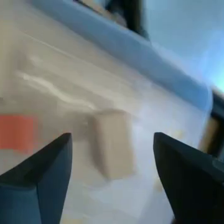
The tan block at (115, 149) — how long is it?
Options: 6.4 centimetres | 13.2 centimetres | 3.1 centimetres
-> 6.4 centimetres
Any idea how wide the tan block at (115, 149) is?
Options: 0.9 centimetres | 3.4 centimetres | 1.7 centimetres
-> 3.4 centimetres
